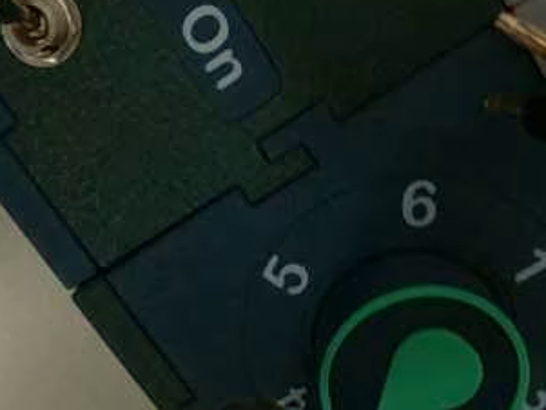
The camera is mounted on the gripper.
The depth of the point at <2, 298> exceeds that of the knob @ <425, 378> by 4.6 inches.
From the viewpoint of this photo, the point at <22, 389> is 11.1 inches away.
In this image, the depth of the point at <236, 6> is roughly 6.2 inches.
